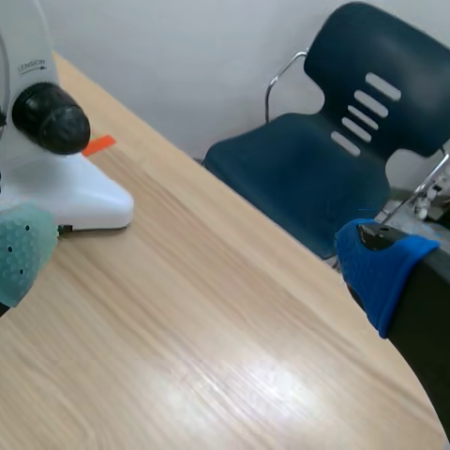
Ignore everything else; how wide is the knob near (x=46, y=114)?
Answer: About 6.9 cm.
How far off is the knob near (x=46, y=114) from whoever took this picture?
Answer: About 30.9 cm.
